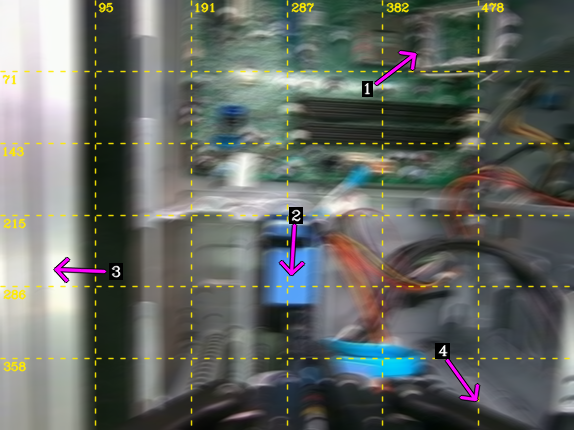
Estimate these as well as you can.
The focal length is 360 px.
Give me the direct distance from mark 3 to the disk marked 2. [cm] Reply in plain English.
Best guess: 26.2cm.
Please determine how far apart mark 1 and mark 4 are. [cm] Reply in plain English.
Roughly 26.7cm in a straight line.
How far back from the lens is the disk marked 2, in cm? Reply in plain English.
I'd say 16.4cm.
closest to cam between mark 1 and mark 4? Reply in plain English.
Mark 4 is in front.
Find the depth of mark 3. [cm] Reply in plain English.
Around 31.8cm.
